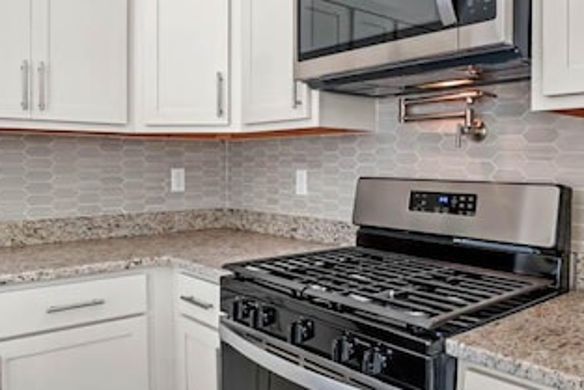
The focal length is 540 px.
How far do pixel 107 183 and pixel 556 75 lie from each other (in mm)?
2056

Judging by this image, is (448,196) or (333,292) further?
(448,196)

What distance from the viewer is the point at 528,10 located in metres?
1.24

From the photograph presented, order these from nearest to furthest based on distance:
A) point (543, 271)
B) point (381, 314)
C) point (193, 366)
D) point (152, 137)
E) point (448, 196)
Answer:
point (381, 314) < point (543, 271) < point (448, 196) < point (193, 366) < point (152, 137)

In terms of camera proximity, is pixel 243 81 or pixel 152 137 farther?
pixel 152 137

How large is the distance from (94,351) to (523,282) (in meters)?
1.48

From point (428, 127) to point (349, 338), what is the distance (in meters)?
0.92

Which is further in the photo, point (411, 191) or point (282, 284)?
point (411, 191)

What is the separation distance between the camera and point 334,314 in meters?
1.30

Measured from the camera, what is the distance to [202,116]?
2293 mm

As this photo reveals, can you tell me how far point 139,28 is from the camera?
2300 millimetres

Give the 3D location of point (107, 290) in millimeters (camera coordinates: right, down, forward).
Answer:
(-652, 335, 2030)

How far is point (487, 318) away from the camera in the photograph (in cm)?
120

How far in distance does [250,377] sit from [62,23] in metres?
1.51

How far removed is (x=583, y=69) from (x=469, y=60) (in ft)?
0.93

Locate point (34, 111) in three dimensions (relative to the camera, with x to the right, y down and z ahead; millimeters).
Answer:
(-956, -321, 2099)

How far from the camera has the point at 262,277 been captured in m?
1.57

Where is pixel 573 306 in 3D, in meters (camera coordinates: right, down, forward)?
(0.70, 0.28, 1.31)

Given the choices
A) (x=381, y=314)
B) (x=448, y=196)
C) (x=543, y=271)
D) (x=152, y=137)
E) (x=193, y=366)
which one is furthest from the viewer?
(x=152, y=137)

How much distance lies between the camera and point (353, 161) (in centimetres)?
220

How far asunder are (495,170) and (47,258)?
163cm

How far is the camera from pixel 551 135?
154 centimetres

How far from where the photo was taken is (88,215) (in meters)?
2.57
